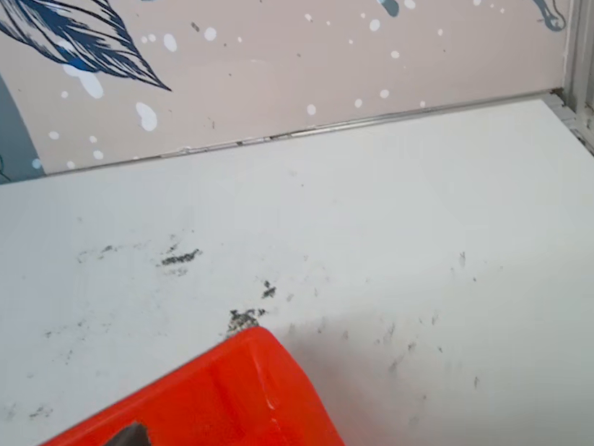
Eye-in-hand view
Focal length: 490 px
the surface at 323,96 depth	19.8 inches
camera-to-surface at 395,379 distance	10.4 inches
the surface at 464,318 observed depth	11.0 inches
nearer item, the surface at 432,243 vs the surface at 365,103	The surface at 432,243
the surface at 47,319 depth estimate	14.2 inches
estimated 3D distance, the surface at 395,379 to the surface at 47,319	9.1 inches
